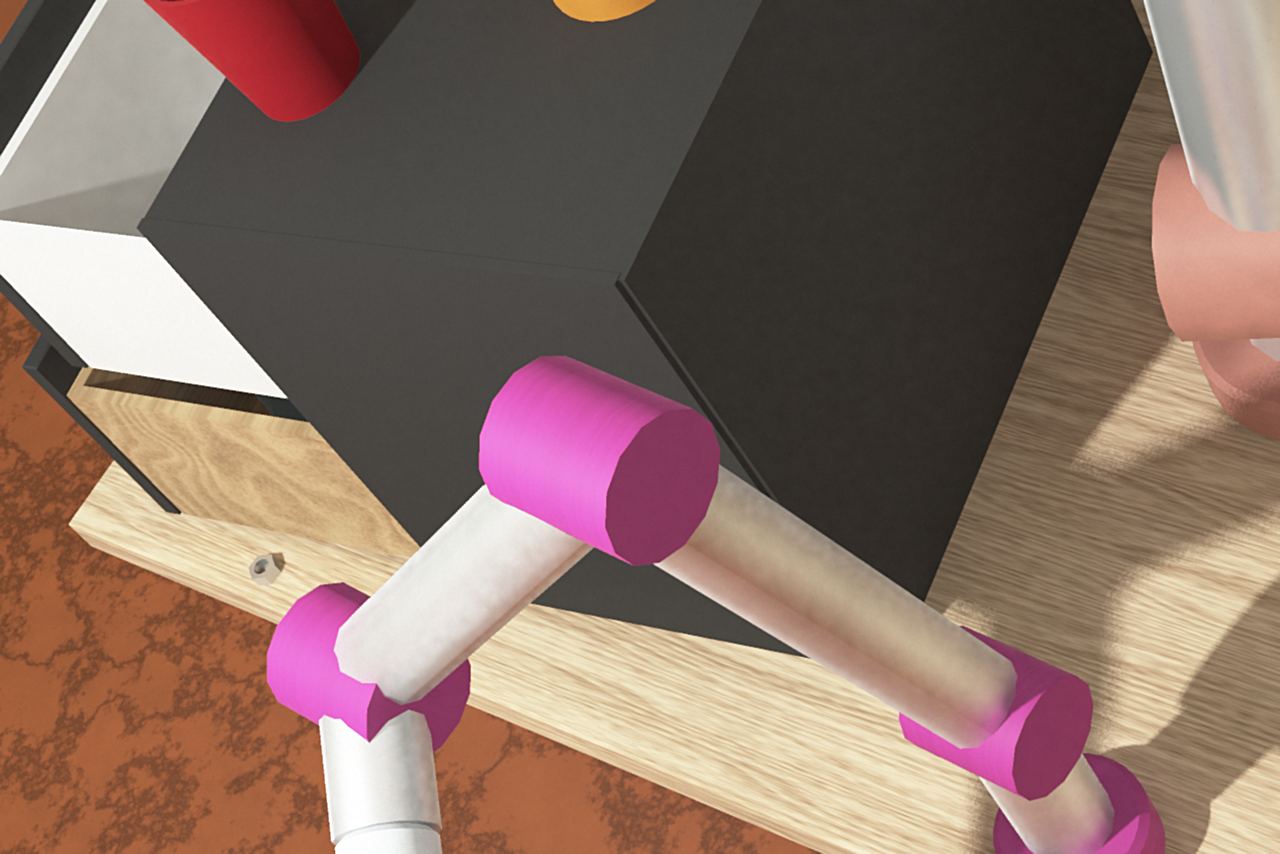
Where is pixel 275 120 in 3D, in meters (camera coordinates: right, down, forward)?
(-0.177, -0.149, 1.400)

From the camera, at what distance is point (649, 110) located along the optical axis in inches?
50.96

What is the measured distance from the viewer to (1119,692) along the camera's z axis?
4.692 feet

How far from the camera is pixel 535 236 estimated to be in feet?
4.197

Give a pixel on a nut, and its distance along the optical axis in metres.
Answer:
(259, 568), 1.718 metres

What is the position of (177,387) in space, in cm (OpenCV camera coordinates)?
(-27.9, -2.4, 173.7)

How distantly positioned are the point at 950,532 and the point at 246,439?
0.398 m

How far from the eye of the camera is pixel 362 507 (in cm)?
163.1

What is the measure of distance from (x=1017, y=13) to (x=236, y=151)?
418 millimetres

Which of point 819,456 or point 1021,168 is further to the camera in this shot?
point 1021,168

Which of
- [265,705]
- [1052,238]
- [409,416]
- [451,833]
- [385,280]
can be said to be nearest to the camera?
[385,280]

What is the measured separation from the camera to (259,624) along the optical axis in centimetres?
281.7

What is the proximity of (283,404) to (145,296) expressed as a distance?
0.229 meters

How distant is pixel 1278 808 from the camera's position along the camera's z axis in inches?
53.50

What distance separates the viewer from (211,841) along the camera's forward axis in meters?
2.687

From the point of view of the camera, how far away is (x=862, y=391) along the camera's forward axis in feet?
4.680

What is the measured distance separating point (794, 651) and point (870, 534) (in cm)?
10.0

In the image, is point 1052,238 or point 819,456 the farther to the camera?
point 1052,238
